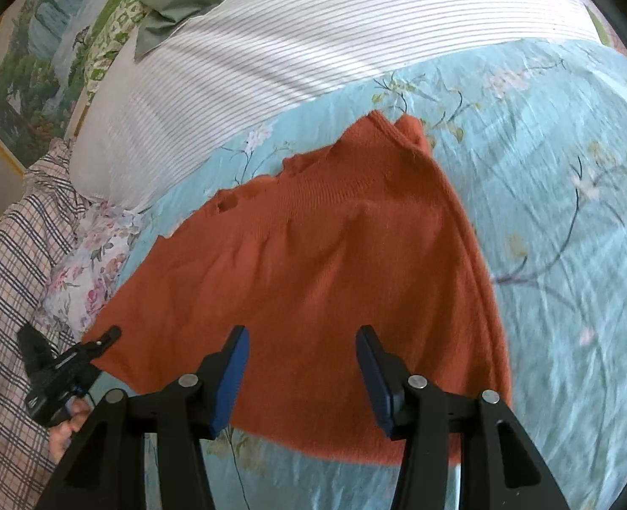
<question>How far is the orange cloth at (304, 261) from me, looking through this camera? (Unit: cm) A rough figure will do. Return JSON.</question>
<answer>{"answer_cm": 22}</answer>
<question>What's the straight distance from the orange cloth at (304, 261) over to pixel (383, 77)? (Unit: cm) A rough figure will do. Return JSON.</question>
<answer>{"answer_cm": 34}</answer>
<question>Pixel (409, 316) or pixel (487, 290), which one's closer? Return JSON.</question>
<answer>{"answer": "pixel (487, 290)"}</answer>
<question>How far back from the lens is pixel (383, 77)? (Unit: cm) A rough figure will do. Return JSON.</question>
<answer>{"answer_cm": 34}</answer>
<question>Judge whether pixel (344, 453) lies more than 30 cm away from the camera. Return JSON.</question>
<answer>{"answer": false}</answer>
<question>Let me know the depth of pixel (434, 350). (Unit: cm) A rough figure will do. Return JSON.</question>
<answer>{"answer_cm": 11}</answer>
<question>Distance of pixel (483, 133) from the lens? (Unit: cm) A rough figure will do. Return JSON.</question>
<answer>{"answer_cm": 19}</answer>
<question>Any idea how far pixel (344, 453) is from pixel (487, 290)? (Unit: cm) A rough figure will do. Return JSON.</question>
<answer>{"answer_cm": 12}</answer>
